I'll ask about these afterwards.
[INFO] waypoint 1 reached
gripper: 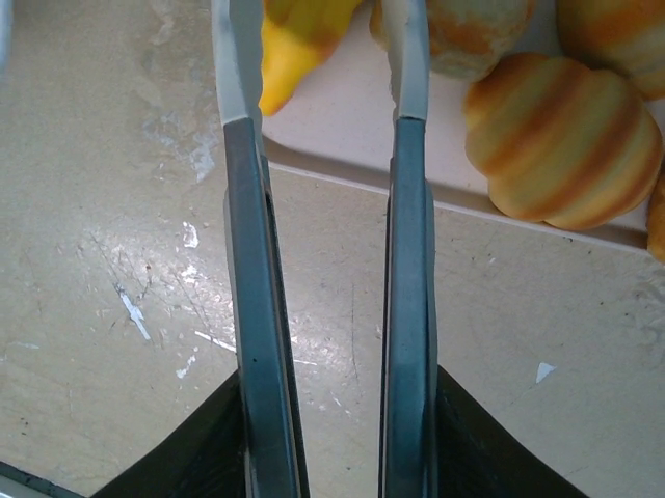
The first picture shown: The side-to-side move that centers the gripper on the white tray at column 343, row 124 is 0.002 metres right.
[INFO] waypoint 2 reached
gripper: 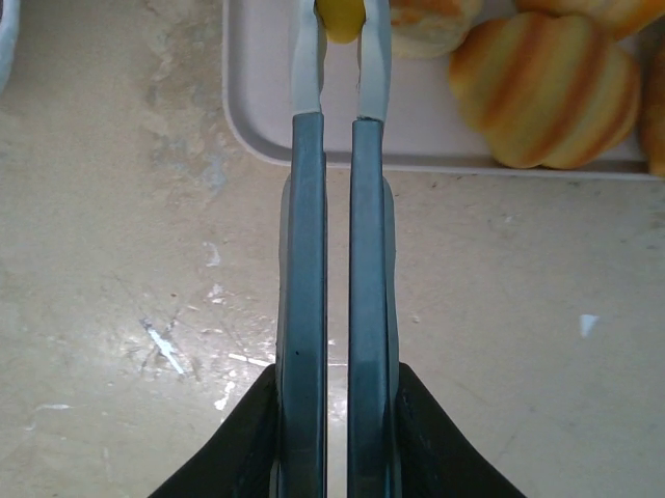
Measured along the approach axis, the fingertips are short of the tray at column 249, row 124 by 0.148 metres.
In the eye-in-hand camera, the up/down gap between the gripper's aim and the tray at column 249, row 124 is 0.031 metres up.
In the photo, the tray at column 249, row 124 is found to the left of the gripper.
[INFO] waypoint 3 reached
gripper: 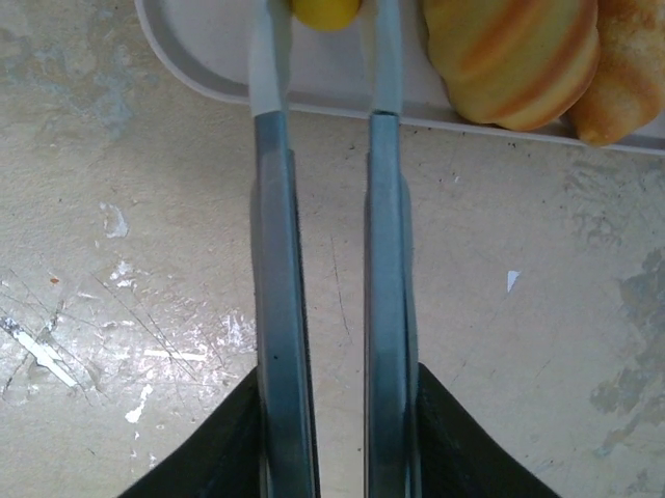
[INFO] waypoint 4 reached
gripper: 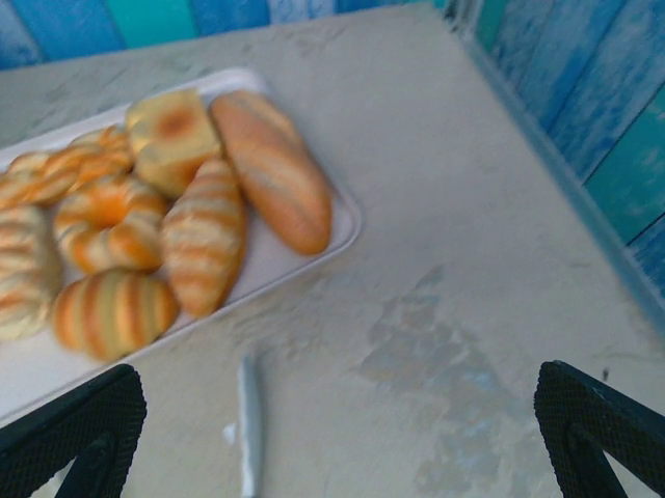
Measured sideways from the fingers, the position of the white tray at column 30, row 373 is 0.234 metres left.
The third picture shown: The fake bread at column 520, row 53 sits 0.148 metres from the gripper's fingertips.
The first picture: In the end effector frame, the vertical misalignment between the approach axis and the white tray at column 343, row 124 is 0.033 metres up.
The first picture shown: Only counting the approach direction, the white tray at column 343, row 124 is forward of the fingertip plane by 0.138 metres.
